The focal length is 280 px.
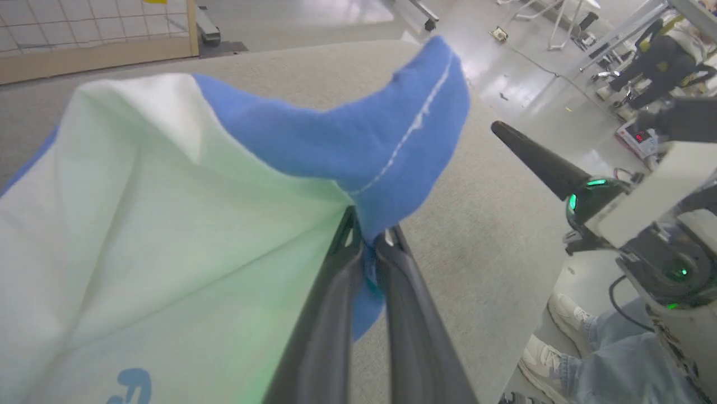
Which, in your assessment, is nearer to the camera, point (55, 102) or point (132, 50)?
point (55, 102)

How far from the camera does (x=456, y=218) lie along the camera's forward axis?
332 millimetres

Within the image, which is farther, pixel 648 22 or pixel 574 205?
pixel 648 22

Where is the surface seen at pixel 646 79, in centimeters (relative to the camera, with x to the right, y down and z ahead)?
(221.2, -85.7, 198.4)

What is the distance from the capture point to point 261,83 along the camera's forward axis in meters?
0.323

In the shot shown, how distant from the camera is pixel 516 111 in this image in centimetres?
143.2

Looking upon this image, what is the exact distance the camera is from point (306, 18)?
3.529 feet

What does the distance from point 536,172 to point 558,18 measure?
336.7cm

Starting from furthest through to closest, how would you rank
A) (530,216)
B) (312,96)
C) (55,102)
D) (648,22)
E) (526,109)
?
1. (648,22)
2. (526,109)
3. (530,216)
4. (312,96)
5. (55,102)

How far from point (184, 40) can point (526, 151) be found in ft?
2.712

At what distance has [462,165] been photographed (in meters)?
0.392

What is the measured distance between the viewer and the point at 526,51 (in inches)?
77.27

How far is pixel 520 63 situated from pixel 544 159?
6.595 feet

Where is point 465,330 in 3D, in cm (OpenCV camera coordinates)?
(10.4, 13.1, 26.0)

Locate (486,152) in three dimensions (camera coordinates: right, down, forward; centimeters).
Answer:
(20.9, -6.3, 44.1)

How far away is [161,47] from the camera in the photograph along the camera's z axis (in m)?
0.678

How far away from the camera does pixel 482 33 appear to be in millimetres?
1828

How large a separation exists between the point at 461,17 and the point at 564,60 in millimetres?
1068

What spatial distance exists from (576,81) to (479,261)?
251.2 cm

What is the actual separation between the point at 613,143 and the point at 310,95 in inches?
88.72

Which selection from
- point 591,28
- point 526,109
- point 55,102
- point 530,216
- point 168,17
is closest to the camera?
point 55,102

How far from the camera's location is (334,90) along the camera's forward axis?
1.204 ft

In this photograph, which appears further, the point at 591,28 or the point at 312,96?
the point at 591,28
